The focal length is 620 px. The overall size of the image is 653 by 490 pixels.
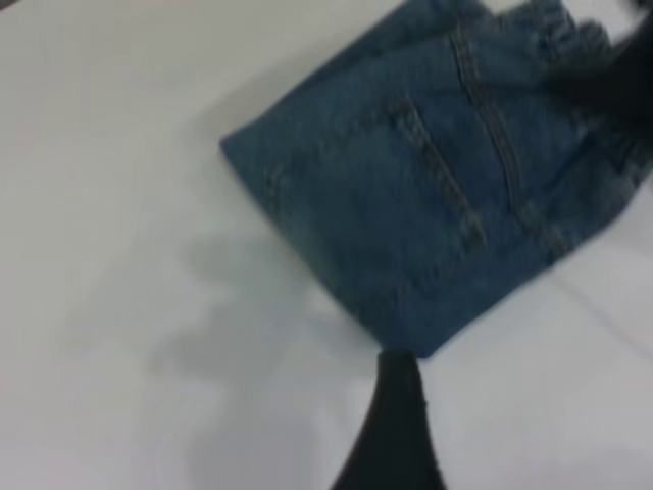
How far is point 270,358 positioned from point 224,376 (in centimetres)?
3.2

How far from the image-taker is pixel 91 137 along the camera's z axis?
0.43m

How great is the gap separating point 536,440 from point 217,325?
0.757 ft

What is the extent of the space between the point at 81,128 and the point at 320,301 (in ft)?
0.67

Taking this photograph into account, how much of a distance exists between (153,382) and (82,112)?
0.630 ft

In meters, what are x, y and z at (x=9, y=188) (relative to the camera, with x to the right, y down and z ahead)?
(-0.216, -0.043, 0.422)

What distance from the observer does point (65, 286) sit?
1.368ft

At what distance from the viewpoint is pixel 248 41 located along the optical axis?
462mm

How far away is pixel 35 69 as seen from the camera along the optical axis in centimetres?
43.8

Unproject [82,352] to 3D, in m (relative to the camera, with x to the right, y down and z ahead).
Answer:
(-0.164, 0.065, 0.411)

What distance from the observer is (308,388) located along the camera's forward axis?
42.5cm

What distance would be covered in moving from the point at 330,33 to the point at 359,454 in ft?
1.40

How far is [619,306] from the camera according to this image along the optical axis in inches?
17.99

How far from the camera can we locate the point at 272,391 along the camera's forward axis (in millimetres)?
422

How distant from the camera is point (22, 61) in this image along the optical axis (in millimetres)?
439

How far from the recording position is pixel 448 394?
0.43 m

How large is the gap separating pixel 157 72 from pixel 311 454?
287 millimetres

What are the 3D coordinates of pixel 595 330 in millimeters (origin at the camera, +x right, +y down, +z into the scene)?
(188, 56, 452)
